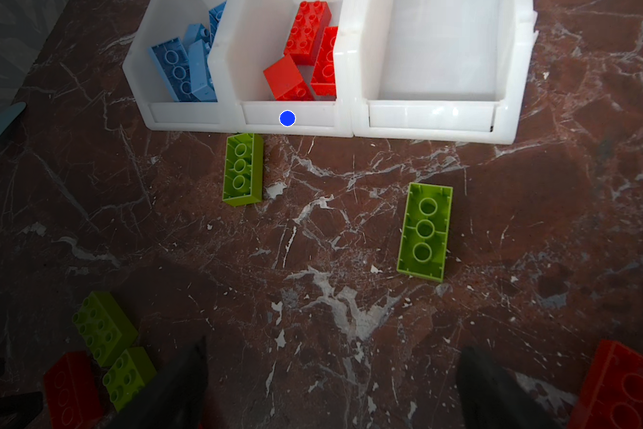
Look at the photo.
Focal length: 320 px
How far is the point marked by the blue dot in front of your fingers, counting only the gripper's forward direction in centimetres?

around 22.0 centimeters

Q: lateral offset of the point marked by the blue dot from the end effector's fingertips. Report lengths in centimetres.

left 3.2 centimeters

